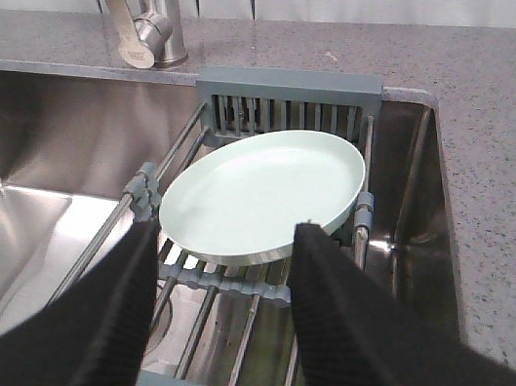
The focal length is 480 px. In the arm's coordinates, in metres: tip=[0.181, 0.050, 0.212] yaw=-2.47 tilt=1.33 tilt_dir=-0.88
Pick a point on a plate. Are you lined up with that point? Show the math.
Plate: pixel (262, 196)
Where the gripper would land if lowered straight down: below the image
Offset right in the image: about 0.022 m
Offset up in the image: about 0.249 m
Image right, in the arm's axes = (cos(yaw), sin(yaw)) = (cos(-2.47), sin(-2.47)) = (-0.783, -0.622)
Image up, in the arm's axes = (-sin(yaw), cos(yaw)) = (0.622, -0.783)
Move = offset right * image right + offset up * image up = 0.022 * (-0.783, -0.622) + 0.249 * (0.622, -0.783) = (0.138, -0.209) m
Goal = tip + move = (0.181, 0.050) + (0.138, -0.209) = (0.319, -0.159) m
Length of the move = sqrt(0.138^2 + (-0.209)^2) = 0.250 m
Lined up (within 0.02 m)? 0.250 >= 0.02, so no
